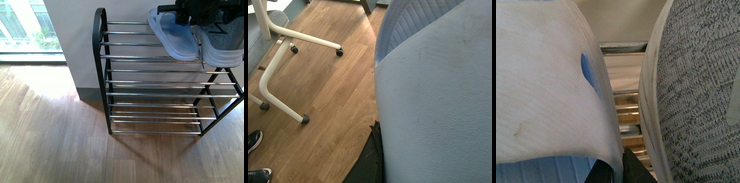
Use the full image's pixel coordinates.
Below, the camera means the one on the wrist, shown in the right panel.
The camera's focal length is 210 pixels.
point (x=695, y=166) distance to camera (m): 0.098
depth at the sneaker at (x=706, y=109) (m): 0.097
point (x=696, y=28) depth from viewpoint (m): 0.111
point (x=701, y=73) depth (from camera) (m): 0.102
point (x=715, y=56) depth (m): 0.100
